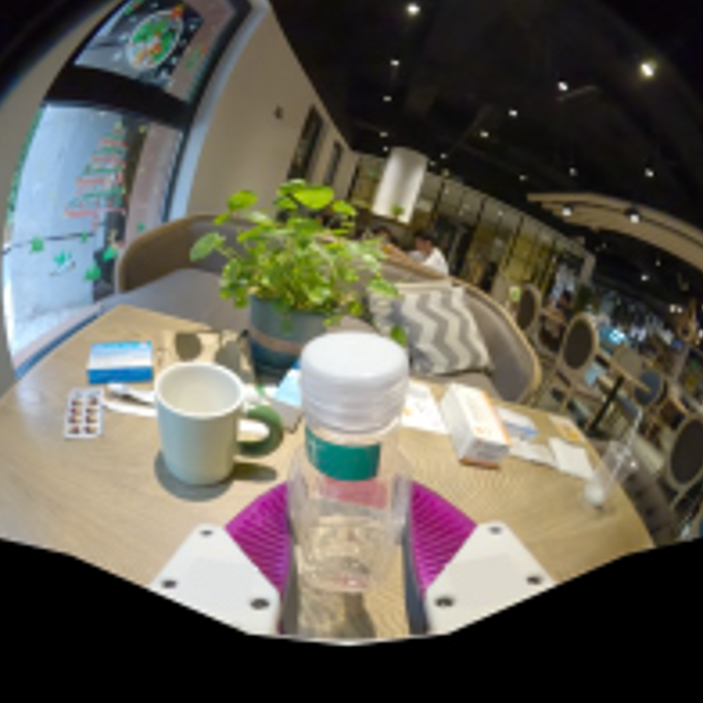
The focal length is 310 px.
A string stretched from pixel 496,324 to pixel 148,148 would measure 1.95 meters.
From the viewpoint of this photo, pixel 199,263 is 1.42 meters away.
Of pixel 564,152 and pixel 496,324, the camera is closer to pixel 496,324.
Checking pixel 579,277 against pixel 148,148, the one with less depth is pixel 148,148.
